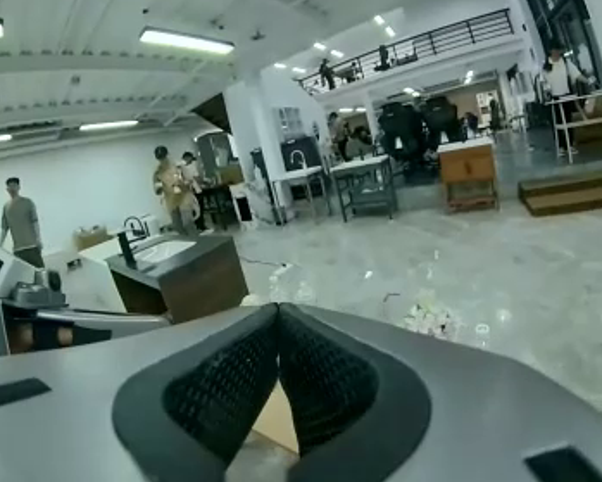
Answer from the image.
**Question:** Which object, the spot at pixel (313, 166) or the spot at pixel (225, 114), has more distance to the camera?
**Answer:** The spot at pixel (225, 114).

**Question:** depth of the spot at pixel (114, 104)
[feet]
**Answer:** 11.3 ft.

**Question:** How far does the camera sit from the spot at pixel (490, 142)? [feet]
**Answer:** 7.4 ft.

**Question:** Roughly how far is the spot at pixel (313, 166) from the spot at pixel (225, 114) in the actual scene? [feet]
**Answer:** 7.3 ft.

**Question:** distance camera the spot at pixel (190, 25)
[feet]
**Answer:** 7.0 ft.

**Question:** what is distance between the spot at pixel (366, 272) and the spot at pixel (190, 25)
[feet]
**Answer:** 10.5 ft.

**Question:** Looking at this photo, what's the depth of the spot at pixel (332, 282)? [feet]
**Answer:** 7.2 ft.

